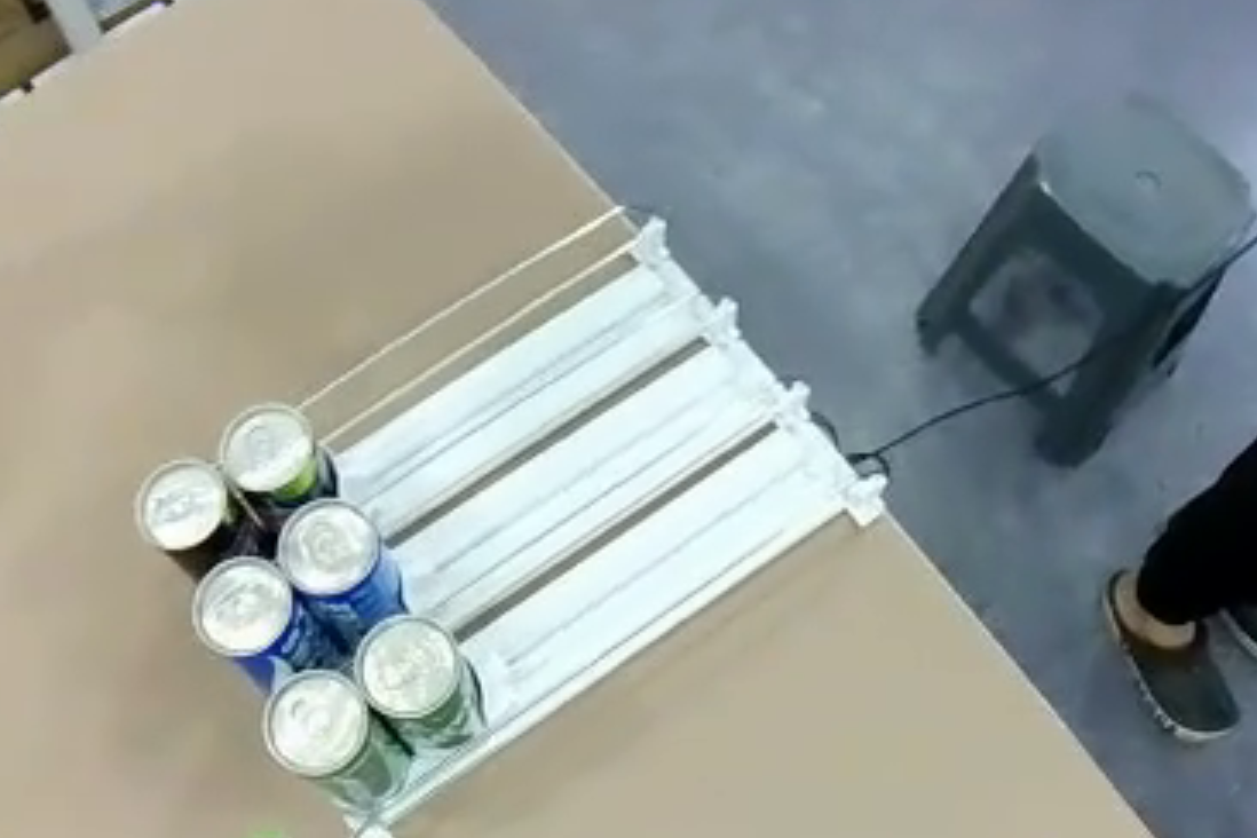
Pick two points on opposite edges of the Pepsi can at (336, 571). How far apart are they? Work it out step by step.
Real span ≈ 4.7 cm
Endpoints: (302, 594), (379, 543)
Span in the image = √((379 − 302)² + (594 − 543)²) = 92 px
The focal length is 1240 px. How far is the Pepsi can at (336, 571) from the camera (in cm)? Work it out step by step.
Distance from the camera = focal length × real span ÷ span in the image = 1240 × 4.7 ÷ 92 = 63.3 cm
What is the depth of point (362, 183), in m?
0.855
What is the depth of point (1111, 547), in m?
1.735
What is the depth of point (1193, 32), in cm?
205.3
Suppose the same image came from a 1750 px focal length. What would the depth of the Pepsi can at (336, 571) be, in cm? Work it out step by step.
Distance from the camera = focal length × real span ÷ span in the image = 1750 × 4.7 ÷ 92 = 89.4 cm
